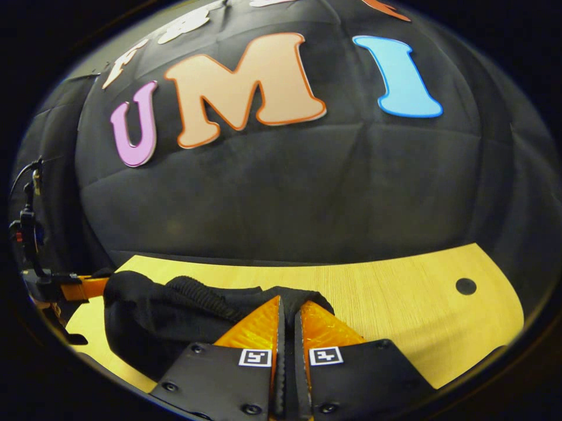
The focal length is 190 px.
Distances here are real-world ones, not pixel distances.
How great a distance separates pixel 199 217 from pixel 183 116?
294mm

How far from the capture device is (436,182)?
1.096 feet

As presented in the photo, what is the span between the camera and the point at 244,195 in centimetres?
43.0

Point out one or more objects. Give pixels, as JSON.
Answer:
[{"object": "garment", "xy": [160, 327]}]

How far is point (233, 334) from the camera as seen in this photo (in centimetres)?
8.3

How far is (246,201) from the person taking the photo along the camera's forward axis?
434 millimetres

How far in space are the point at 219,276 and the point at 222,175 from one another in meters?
0.26

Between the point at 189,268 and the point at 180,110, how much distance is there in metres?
0.45

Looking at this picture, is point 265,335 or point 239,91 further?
point 239,91

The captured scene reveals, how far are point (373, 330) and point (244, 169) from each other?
1.360 feet

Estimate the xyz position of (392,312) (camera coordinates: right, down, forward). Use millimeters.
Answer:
(172, 172, 220)

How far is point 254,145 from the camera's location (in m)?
0.39

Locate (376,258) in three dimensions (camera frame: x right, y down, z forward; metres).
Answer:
(0.234, 0.129, 0.419)

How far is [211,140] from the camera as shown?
390 mm

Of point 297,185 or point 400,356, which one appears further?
point 297,185

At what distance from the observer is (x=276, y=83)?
32.4 cm

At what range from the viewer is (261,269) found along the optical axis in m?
0.40

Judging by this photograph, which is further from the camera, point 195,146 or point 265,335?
point 195,146
